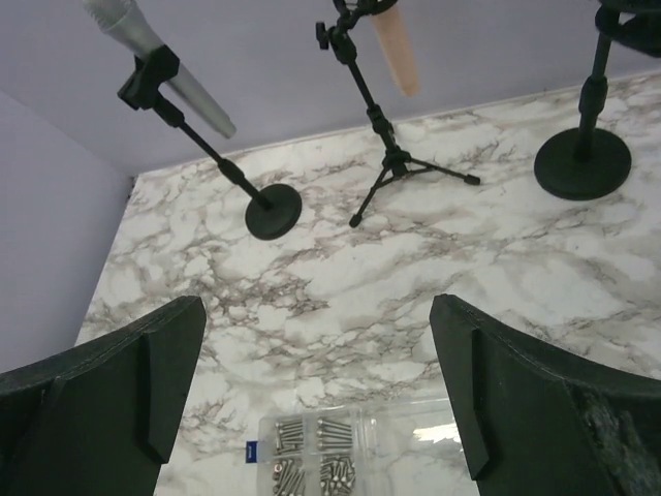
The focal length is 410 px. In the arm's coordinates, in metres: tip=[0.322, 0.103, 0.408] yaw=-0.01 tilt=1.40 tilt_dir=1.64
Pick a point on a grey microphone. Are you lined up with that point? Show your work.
Grey microphone: at (120, 18)
Where the gripper would land, going straight down: (467, 419)
Offset right in the picture ~ -0.247 m
Offset up in the picture ~ 0.371 m
Picture right, in the arm's axes = (cos(yaw), sin(yaw)) = (cos(-0.01), sin(-0.01)) = (1.000, -0.010)
Picture up, in the arm's axes = (-sin(yaw), cos(yaw)) = (0.010, 1.000)
Move = offset right * picture right + offset up * picture up = -0.247 * (1.000, -0.010) + 0.371 * (0.010, 1.000) = (-0.243, 0.373) m
Target = tip + move = (0.322, 0.103) + (-0.243, 0.373) = (0.079, 0.476) m
Distance to move = sqrt((-0.243)**2 + 0.373**2) = 0.445 m
Lined up (within 0.02 m)? 0.445 >= 0.02, so no
